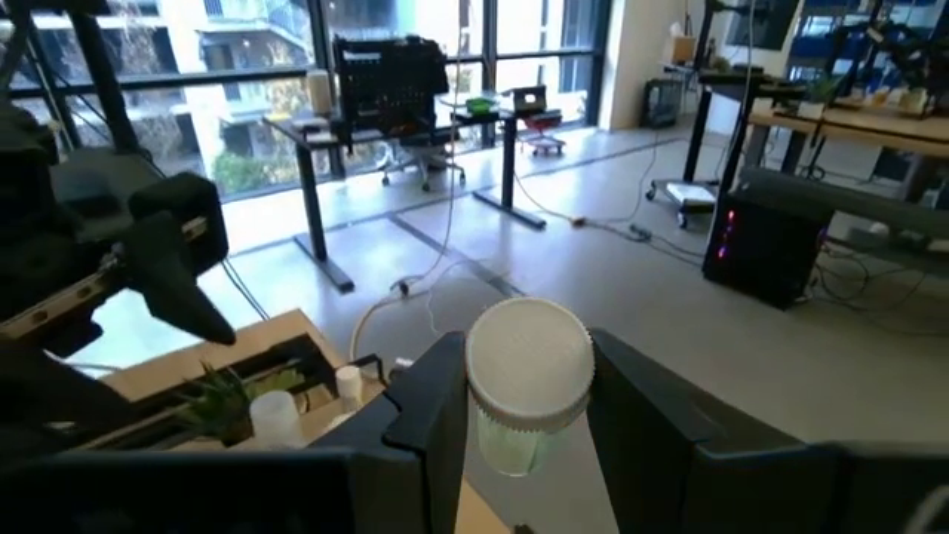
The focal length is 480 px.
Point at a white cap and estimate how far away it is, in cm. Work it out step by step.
Position in the image: (528, 346)
Edges: (530, 298), (530, 430)
Apparent size = 430 - 298 = 132 px
Physical size ≈ 2.6 cm
Depth = focal length * physical size / apparent size = 480 * 2.6 / 132 = 9.5 cm
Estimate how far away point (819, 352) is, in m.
2.08
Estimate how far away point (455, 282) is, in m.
2.57
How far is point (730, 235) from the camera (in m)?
2.48
